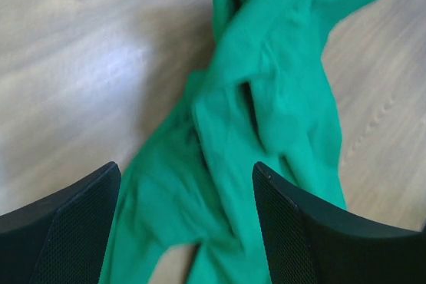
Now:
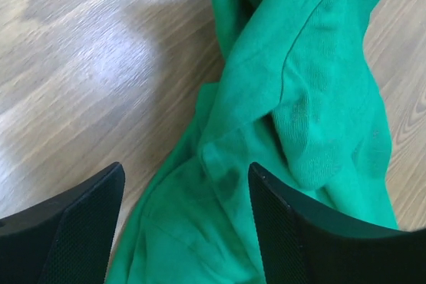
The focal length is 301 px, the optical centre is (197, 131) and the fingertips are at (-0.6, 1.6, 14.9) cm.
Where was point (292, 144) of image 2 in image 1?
[261, 107]
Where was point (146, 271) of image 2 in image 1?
[134, 216]
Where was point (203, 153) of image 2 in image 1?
[195, 107]
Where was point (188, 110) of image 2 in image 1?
[177, 92]
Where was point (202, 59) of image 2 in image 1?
[193, 54]
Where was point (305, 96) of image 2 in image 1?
[275, 71]
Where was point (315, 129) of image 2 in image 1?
[280, 100]
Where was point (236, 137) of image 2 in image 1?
[222, 96]
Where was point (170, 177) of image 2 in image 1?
[161, 139]
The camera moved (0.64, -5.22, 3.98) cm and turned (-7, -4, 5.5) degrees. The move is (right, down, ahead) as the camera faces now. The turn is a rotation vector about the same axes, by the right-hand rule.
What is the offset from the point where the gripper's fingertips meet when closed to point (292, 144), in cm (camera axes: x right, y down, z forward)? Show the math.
Same point in image 1: (261, 107)
Lens distortion: small
Without the rotation = (261, 107) rotated by (7, 4, -5.5) degrees = (280, 61)
Disparity in y = 61 - 144 = -83 px
Pixels from centre = 61 - 131 = -70 px
Depth = (focal length · move down - pixels from centre · move ahead) / disparity = (301 · (-5.22) - (-70) · 3.98) / (-83) = (-1571.22 - (-278.6)) / (-83) = -1292.62 / (-83) = 15.6 cm
Right of the camera = (x - centre x) · depth / focal length = (292 - 197) · 15.6 / 301 = 4.9 cm
Down from the camera = (y - centre y) · depth / focal length = (144 - 131) · 15.6 / 301 = 0.7 cm
Offset = (right, down, depth) - fingertips = (4.9, 0.7, 15.6) - (-0.6, 1.6, 14.9) = (5.5, -0.9, 0.7) cm
Between the fingers? no
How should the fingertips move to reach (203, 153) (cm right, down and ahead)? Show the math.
Same point in image 1: (195, 107)
Lens distortion: small
Without the rotation = (195, 107) rotated by (7, 4, -5.5) degrees = (212, 69)
Disparity in y = 69 - 153 = -84 px
Pixels from centre = 69 - 131 = -62 px
Depth = (focal length · move down - pixels from centre · move ahead) / disparity = (301 · (-5.22) - (-62) · 3.98) / (-84) = (-1571.22 - (-246.76)) / (-84) = -1324.46 / (-84) = 15.8 cm
Right of the camera = (x - centre x) · depth / focal length = (203 - 197) · 15.8 / 301 = 0.3 cm
Down from the camera = (y - centre y) · depth / focal length = (153 - 131) · 15.8 / 301 = 1.2 cm
Offset = (right, down, depth) - fingertips = (0.3, 1.2, 15.8) - (-0.6, 1.6, 14.9) = (0.9, -0.4, 0.9) cm
Between the fingers? maybe
